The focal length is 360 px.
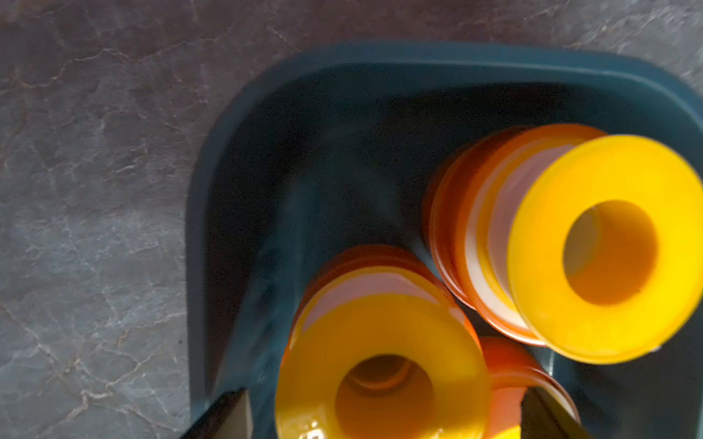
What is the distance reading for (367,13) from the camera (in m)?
0.153

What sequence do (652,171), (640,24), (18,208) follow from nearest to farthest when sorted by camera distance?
(652,171) → (640,24) → (18,208)

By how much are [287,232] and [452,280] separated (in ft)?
0.246

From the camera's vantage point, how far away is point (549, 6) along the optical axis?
0.149 meters

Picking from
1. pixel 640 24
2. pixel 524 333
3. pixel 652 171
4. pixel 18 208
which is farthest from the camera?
pixel 18 208

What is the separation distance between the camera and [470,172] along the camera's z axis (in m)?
0.118

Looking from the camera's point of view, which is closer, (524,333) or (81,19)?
(524,333)

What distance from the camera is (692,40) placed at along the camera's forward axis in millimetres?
149

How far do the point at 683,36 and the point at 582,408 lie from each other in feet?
0.548

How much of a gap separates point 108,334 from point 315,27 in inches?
6.44

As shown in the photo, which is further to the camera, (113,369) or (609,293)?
(113,369)

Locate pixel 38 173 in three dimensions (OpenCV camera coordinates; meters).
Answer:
(-0.135, -0.019, 0.170)

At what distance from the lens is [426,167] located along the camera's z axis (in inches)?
6.28

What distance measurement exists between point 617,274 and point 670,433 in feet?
0.222

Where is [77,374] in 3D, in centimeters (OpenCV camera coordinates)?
(-12.8, 6.8, 18.7)

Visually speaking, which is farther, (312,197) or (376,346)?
(312,197)

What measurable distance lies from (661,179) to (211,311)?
129 millimetres

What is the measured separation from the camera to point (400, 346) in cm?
10.5

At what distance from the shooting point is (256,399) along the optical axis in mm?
156

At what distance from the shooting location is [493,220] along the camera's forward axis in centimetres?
10.3

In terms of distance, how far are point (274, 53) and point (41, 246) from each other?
132 millimetres

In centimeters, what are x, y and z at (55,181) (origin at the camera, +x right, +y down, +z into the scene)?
(-12.9, -1.6, 17.0)

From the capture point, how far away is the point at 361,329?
0.346ft
